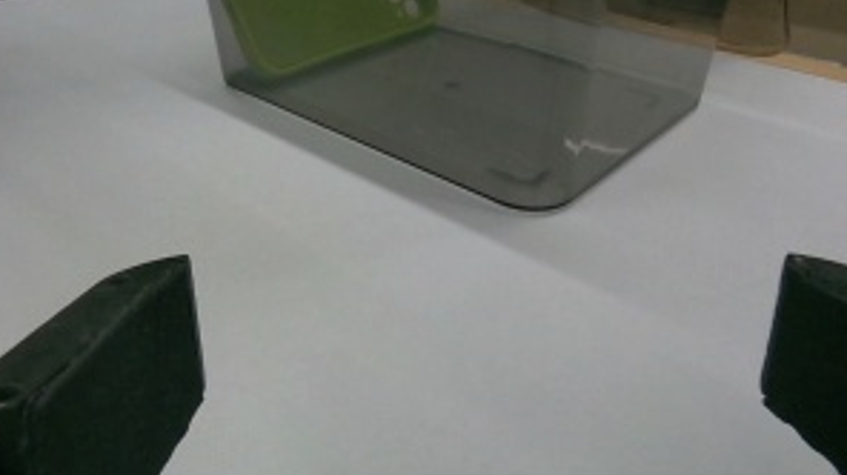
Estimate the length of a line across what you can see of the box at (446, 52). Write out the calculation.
Physical size: about 24.9 cm
Edges: (221, 52), (711, 52)
Size in the image = 711 - 221 = 490 px
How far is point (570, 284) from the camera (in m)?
0.21
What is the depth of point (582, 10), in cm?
20.2
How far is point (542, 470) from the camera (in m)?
0.15
